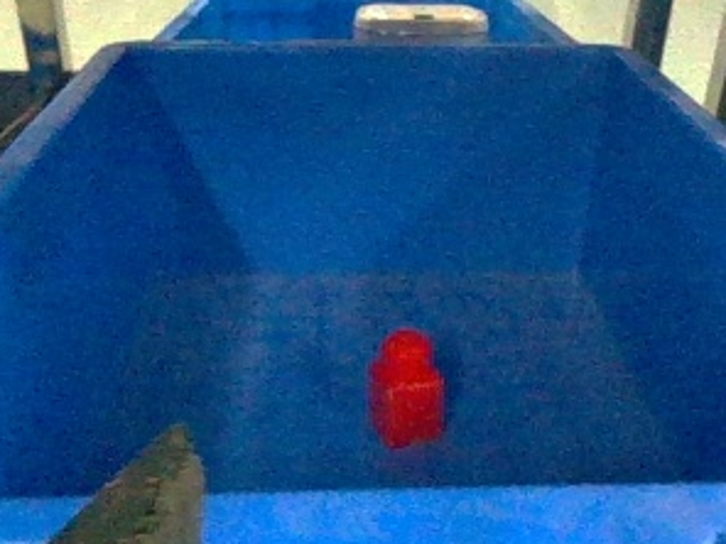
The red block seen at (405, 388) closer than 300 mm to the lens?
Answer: no
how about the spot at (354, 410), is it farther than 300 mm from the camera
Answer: yes
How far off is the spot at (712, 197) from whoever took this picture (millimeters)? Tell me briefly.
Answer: Somewhere near 485 mm.
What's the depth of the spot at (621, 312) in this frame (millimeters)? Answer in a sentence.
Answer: That's 626 mm.
